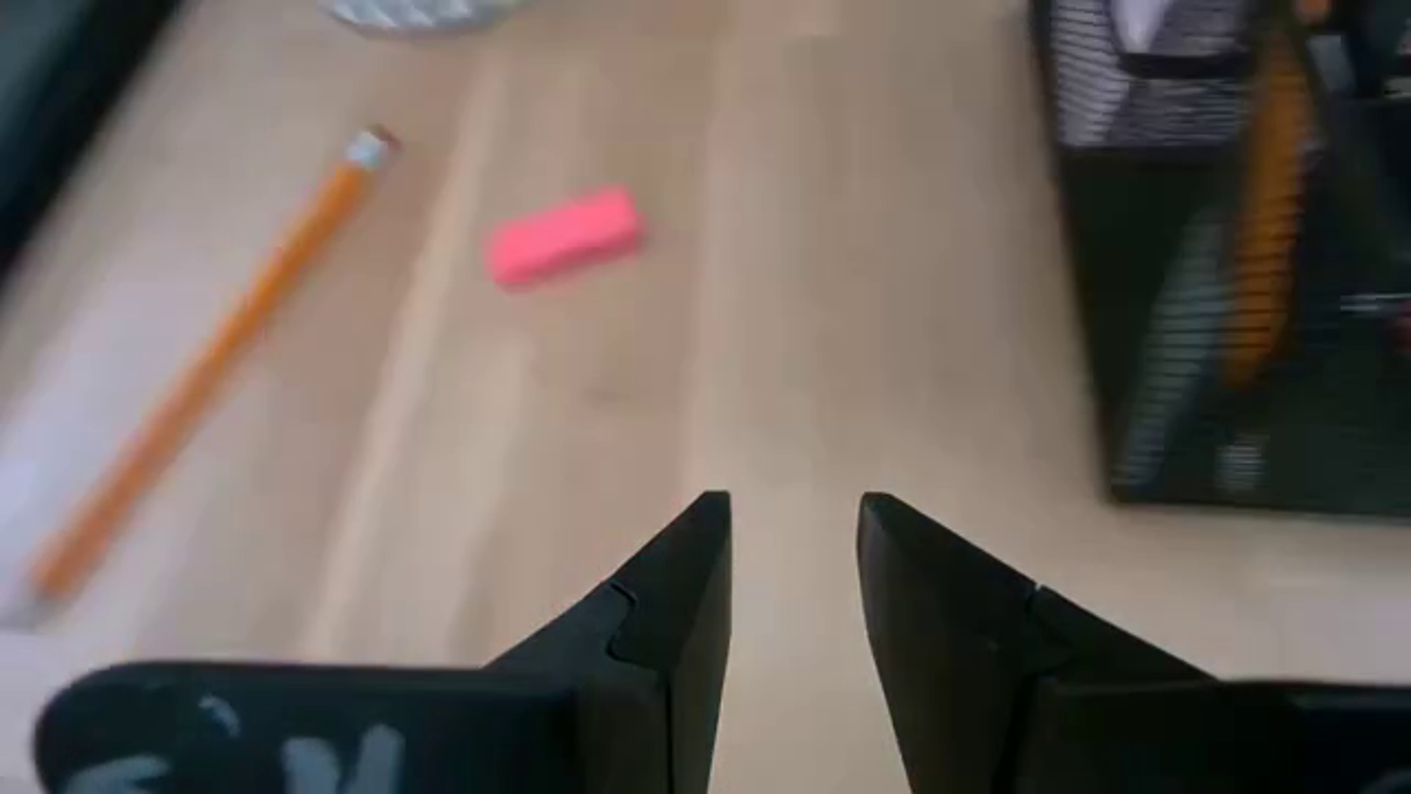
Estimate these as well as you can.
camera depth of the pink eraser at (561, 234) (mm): 233
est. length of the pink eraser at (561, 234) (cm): 5.3
